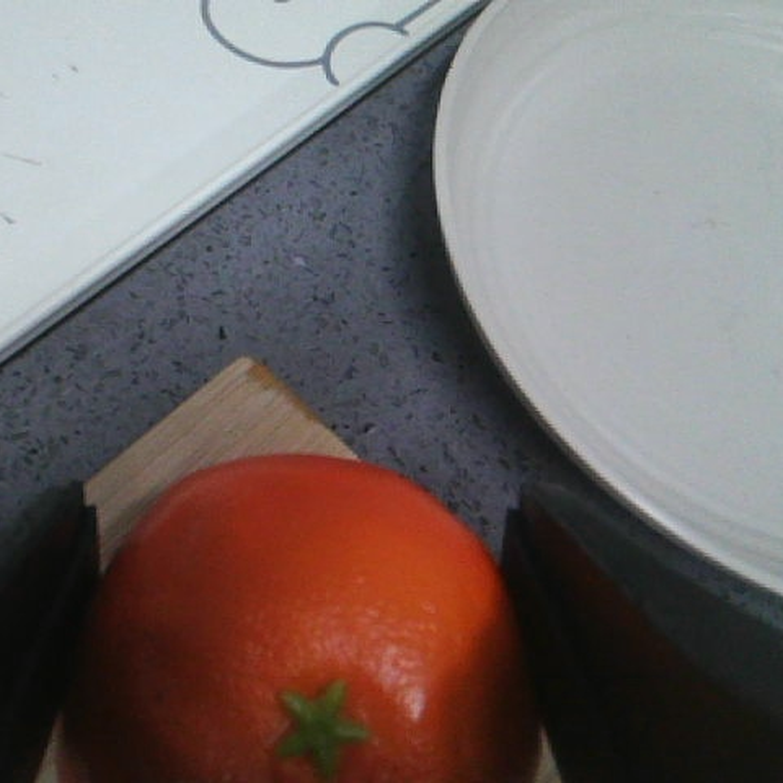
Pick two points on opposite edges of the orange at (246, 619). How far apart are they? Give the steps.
Actual span ≈ 5.3 cm
Opposite edges: (92, 619), (513, 619)
Span in the image = 513 - 92 = 421 px
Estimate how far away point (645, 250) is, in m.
0.22
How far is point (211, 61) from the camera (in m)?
0.23
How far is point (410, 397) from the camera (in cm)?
19.2
